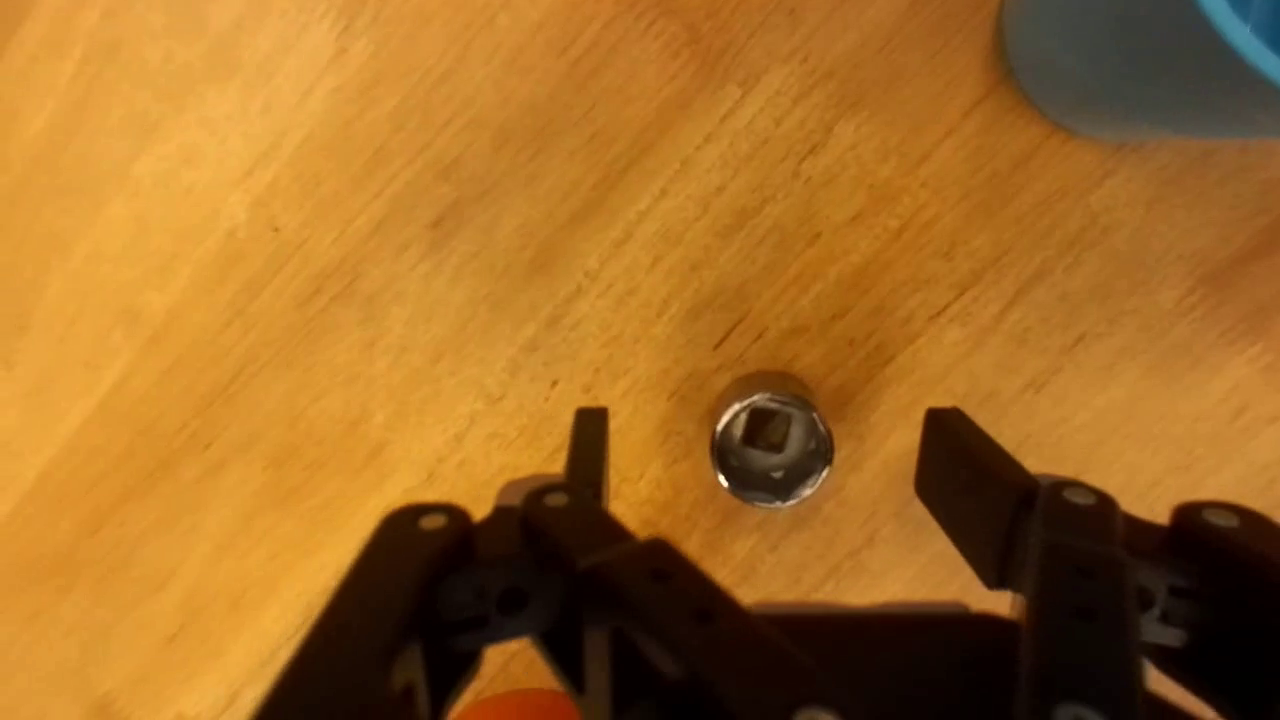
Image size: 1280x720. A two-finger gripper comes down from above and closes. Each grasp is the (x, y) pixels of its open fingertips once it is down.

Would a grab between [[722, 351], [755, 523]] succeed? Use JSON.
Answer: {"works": true}

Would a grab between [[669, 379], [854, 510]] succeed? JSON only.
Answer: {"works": true}

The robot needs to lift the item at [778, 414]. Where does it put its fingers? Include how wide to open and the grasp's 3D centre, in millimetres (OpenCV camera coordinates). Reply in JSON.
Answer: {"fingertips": [[671, 446], [870, 419]], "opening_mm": 51, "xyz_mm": [32, 18, 188]}

